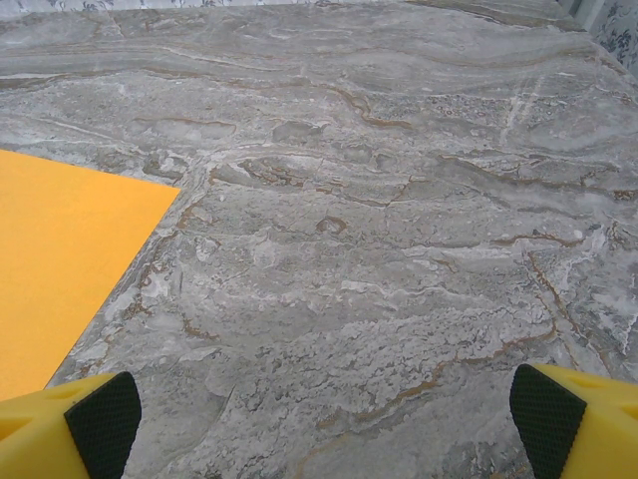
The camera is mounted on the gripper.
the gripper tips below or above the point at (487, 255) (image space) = below
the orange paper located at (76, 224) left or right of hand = left
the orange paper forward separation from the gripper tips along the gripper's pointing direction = 11 cm
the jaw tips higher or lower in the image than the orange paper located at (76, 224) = lower
